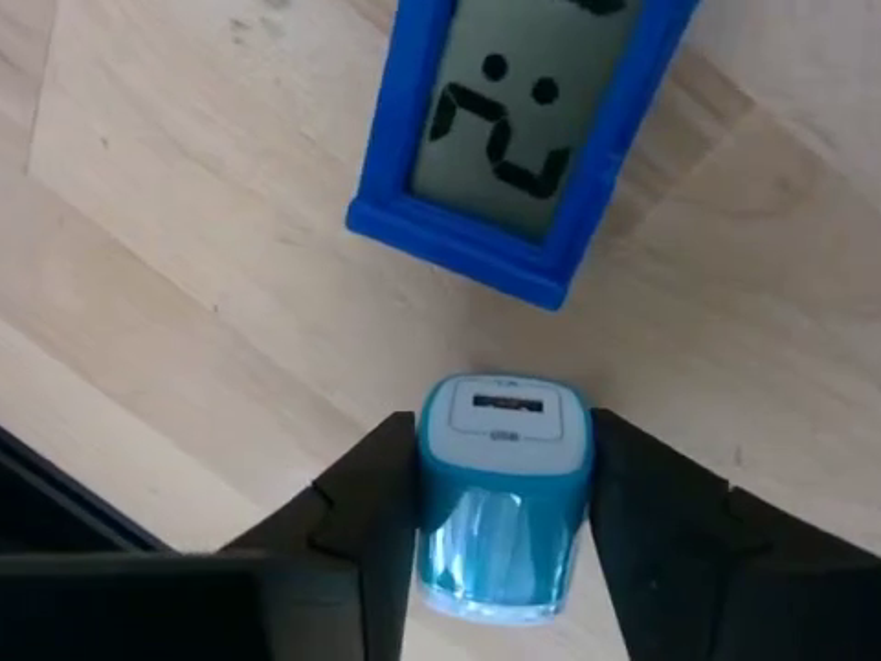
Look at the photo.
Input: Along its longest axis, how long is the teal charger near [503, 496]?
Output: It measures roughly 4.0 cm.
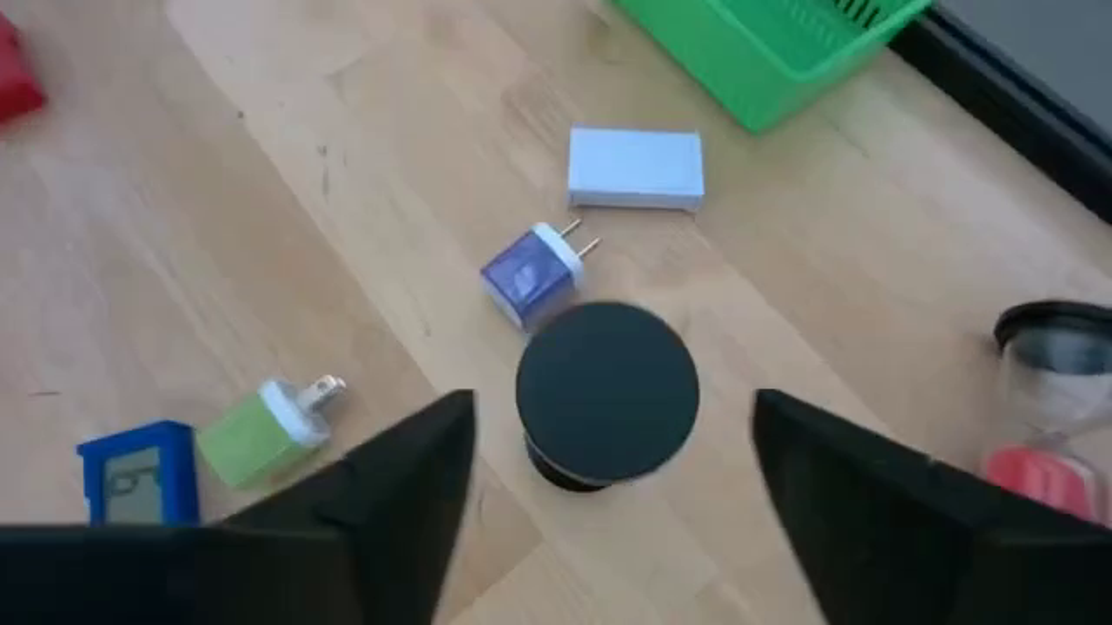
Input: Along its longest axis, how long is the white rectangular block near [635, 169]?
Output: It measures roughly 6.1 cm.
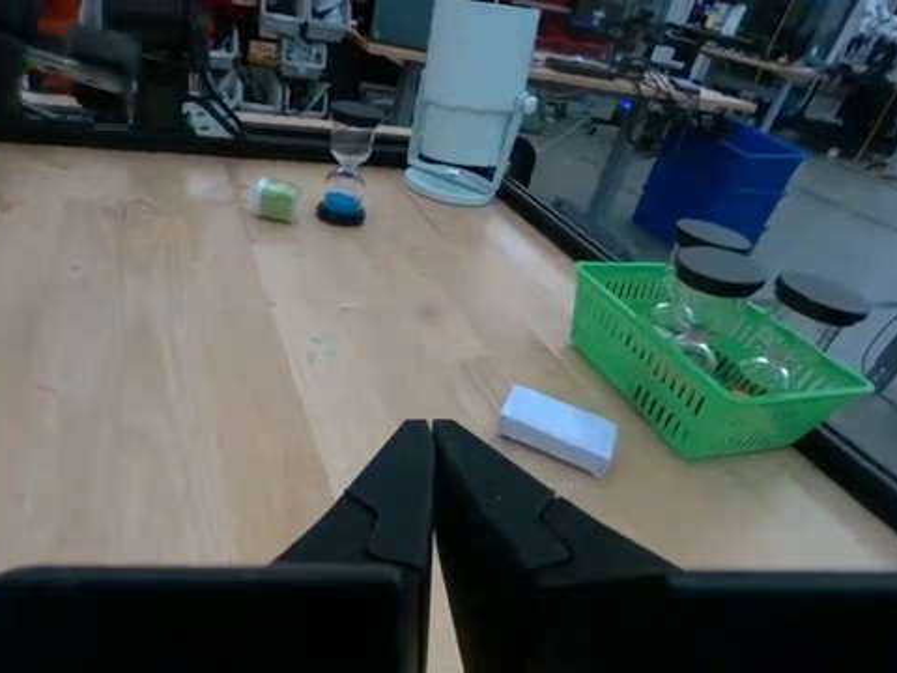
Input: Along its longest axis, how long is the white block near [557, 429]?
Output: It measures roughly 6.2 cm.
